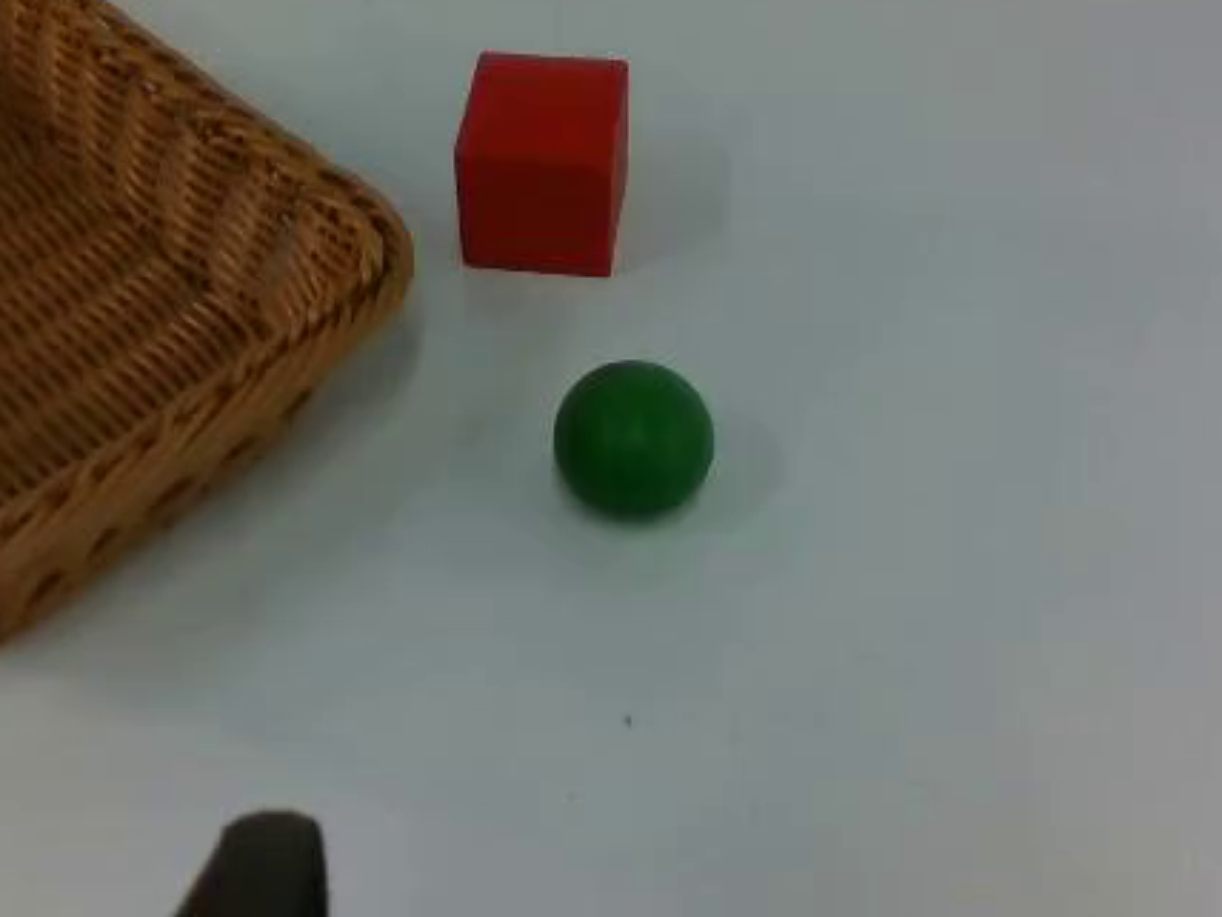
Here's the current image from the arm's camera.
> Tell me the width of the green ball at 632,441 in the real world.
1.7 inches
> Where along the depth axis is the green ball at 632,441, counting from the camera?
18.0 inches
